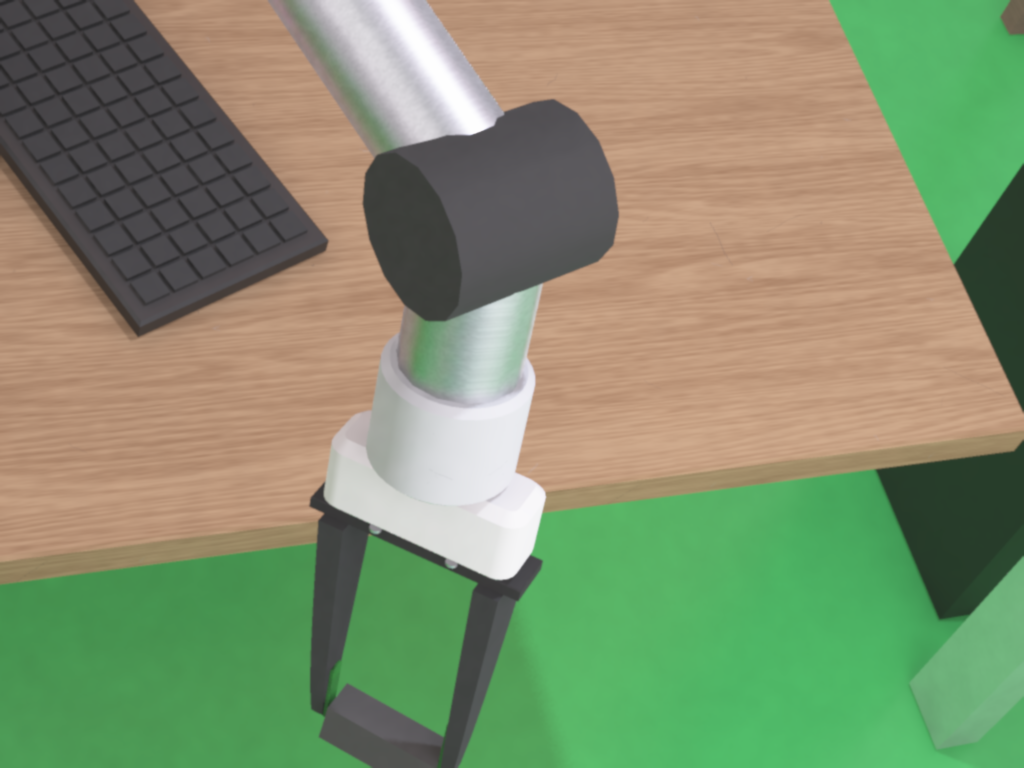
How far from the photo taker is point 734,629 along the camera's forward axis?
2.15 meters

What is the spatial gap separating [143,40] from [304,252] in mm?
175

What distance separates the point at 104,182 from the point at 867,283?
47.9cm

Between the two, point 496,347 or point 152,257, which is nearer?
point 496,347

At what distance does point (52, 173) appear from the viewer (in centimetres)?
119.9

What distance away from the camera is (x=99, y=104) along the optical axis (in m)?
1.24

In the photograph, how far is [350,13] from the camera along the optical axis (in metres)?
0.74

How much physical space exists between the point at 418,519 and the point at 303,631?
1.24m

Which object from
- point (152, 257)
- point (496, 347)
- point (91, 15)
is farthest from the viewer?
point (91, 15)

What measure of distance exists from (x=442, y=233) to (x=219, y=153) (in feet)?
1.83

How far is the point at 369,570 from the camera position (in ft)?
6.83

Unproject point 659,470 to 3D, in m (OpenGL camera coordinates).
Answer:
(0.085, -0.050, -1.209)

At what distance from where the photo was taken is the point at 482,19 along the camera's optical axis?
137.6cm

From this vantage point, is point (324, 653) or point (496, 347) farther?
point (324, 653)

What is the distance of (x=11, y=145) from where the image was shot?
120.7cm

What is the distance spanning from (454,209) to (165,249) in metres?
0.52

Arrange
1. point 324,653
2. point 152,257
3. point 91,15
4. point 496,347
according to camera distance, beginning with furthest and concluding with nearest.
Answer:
point 91,15, point 152,257, point 324,653, point 496,347

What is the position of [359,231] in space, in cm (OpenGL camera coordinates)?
(-9.1, 9.1, -125.2)

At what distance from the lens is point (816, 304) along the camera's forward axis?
1.31 metres

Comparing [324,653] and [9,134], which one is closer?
[324,653]

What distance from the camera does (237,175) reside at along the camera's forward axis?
1231 millimetres

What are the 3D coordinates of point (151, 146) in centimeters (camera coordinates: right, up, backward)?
(-21.1, 13.9, -123.1)

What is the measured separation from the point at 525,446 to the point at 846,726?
1.03m
